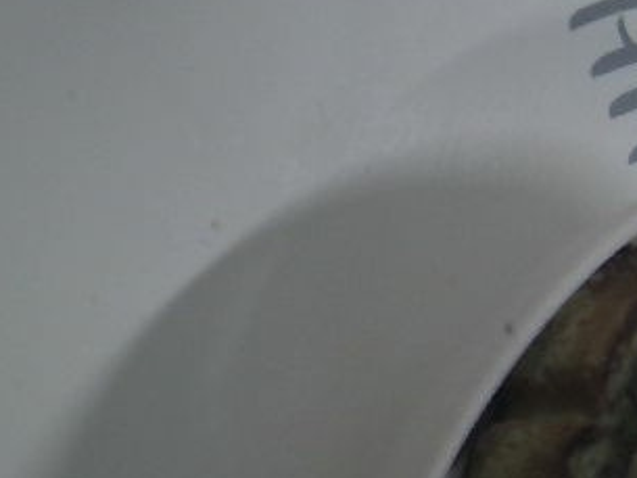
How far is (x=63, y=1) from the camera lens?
146 millimetres

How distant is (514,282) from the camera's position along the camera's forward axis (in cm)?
20.1

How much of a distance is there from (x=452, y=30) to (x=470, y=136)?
2.1 cm

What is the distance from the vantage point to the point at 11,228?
0.143 metres

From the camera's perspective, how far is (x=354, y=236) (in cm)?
17.9

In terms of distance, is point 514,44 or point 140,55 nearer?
point 140,55

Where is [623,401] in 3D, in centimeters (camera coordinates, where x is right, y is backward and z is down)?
(5.0, -16.4, 2.7)

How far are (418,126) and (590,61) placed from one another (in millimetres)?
47

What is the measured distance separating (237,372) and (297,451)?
20mm

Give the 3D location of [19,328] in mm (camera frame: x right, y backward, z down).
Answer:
(-45, -144, 14)

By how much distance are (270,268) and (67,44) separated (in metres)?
0.051

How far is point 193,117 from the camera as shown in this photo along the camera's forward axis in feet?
0.524

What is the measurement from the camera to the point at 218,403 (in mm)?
164

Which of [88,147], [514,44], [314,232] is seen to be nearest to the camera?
[88,147]

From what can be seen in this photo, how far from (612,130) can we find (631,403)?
7.3 centimetres

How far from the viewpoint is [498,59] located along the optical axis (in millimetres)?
197

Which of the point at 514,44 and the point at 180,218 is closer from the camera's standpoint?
the point at 180,218

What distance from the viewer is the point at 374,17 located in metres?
0.179

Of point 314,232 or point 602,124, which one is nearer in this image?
point 314,232

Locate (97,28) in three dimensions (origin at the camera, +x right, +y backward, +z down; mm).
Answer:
(-34, -150, -33)

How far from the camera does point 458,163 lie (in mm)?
192

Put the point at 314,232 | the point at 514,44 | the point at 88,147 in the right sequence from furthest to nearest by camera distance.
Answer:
the point at 514,44 > the point at 314,232 > the point at 88,147

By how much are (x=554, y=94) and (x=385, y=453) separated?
8.1 cm
